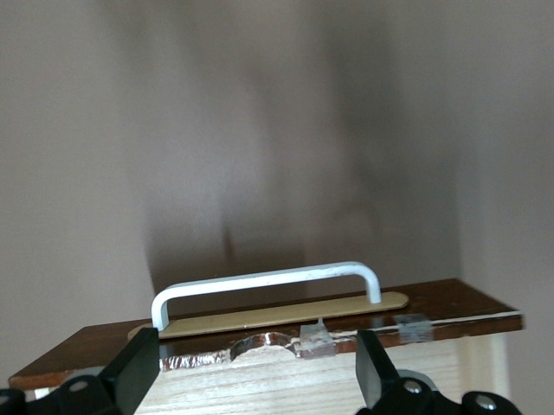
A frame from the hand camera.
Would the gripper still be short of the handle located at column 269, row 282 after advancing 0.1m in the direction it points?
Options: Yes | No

No

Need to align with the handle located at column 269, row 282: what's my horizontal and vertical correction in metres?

0.003m right and 0.003m up

